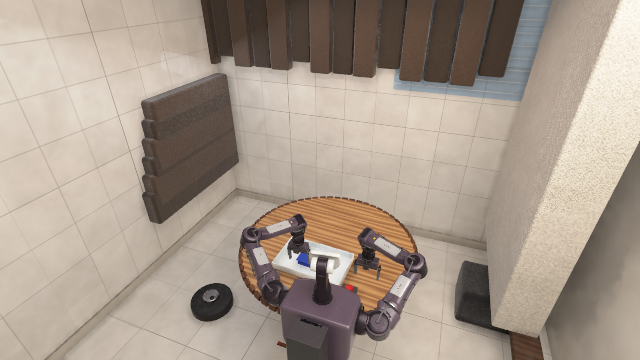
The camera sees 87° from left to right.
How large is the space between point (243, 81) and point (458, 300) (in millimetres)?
2898

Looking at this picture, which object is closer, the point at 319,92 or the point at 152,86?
the point at 152,86

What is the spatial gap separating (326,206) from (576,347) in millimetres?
1937

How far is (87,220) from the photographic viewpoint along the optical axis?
251.9 cm

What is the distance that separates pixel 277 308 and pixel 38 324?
1728 mm

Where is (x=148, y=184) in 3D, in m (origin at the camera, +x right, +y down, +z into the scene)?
(-1.482, 0.039, 2.925)

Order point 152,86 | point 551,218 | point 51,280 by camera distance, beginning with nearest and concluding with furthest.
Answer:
1. point 551,218
2. point 51,280
3. point 152,86

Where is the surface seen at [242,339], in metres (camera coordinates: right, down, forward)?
(-0.601, 1.237, 2.626)

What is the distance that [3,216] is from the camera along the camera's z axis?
2.01m

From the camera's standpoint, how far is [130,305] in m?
2.90

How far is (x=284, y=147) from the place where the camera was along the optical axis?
3.79 m

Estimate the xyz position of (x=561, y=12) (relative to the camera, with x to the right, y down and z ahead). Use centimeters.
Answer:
(148.2, -102.8, 207.8)

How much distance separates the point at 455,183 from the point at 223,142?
2.46 m

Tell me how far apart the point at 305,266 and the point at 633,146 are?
1.84m

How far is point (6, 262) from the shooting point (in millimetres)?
2070

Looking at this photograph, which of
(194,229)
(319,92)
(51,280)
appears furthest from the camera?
(194,229)

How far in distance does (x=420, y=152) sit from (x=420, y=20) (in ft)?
3.83

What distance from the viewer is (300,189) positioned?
3.99 metres

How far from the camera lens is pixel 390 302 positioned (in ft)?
4.38

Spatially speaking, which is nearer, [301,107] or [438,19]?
[438,19]

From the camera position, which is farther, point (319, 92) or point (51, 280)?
point (319, 92)

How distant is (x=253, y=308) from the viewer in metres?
2.87

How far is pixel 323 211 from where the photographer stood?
2816mm
